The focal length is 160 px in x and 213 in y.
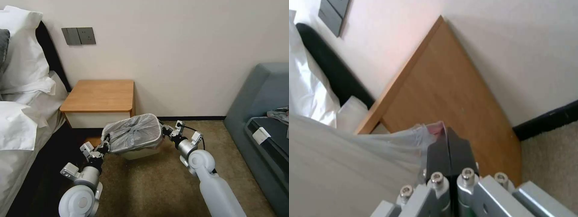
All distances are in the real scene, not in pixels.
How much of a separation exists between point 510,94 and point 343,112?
2.101ft

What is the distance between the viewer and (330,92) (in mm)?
674

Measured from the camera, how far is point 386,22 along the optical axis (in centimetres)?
54.5

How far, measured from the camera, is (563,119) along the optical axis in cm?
46.8

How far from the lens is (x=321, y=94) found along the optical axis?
64.7 cm

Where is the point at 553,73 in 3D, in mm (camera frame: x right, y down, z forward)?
(326, -71, 424)

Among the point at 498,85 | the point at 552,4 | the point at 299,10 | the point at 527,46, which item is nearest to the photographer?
the point at 552,4

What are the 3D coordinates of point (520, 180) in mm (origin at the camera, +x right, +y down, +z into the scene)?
(270, 168, 487)

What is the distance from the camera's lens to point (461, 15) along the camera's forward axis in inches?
17.42

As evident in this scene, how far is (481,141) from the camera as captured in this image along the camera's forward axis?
0.41 metres

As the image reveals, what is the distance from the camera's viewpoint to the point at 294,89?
63.4cm

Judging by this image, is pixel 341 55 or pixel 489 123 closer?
pixel 489 123

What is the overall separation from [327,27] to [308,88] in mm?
196

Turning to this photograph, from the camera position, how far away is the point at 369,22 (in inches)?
22.50

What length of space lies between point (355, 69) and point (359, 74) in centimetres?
1.9

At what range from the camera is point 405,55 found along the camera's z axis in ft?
1.92

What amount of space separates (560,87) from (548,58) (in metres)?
0.08

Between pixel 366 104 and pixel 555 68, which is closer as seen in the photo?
pixel 555 68

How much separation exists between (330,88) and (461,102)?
2.008ft

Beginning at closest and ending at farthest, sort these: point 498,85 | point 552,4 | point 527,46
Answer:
point 552,4 < point 527,46 < point 498,85

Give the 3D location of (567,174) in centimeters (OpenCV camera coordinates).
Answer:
(35.0, 12.9, 40.5)

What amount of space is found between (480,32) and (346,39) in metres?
0.52

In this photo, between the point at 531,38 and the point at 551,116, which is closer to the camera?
the point at 531,38
